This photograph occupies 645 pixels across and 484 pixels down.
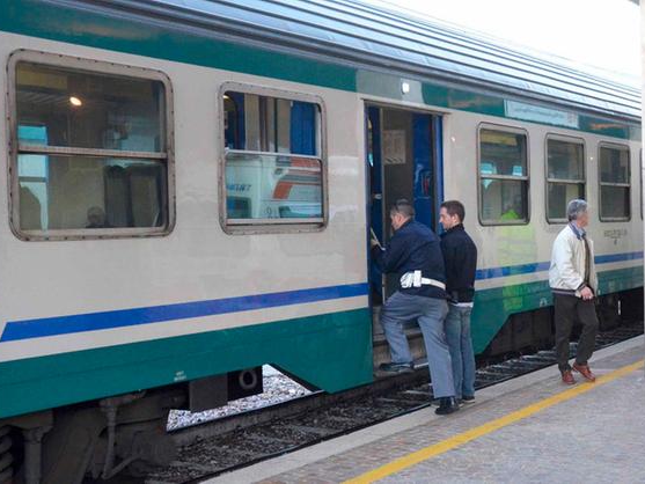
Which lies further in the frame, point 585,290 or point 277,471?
point 585,290

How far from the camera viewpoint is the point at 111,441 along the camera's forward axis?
5199 millimetres

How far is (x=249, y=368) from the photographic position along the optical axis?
588cm

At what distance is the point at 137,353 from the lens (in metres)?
5.03

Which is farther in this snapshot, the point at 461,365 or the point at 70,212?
the point at 461,365

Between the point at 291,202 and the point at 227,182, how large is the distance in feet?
2.11

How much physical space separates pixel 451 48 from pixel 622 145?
3.78m

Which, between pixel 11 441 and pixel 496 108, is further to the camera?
pixel 496 108

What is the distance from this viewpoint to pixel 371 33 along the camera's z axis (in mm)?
7135

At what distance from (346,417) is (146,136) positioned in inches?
136

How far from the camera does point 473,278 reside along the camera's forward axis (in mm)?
7291

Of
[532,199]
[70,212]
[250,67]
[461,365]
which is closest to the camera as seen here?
[70,212]

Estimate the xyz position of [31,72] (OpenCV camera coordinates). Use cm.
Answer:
(-147, -86, 460)

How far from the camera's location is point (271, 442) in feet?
22.3

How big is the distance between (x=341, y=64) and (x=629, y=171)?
5975 mm

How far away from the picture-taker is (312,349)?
6.27 m

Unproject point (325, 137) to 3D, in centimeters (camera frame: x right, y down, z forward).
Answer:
(2, -73, 640)

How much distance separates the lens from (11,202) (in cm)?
444

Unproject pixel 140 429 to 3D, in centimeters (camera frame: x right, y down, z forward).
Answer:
(-109, 112, 547)

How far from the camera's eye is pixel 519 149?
885cm

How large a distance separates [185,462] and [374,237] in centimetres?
222

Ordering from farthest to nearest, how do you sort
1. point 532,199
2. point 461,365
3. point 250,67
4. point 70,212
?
point 532,199 > point 461,365 > point 250,67 > point 70,212

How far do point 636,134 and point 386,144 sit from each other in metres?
4.69
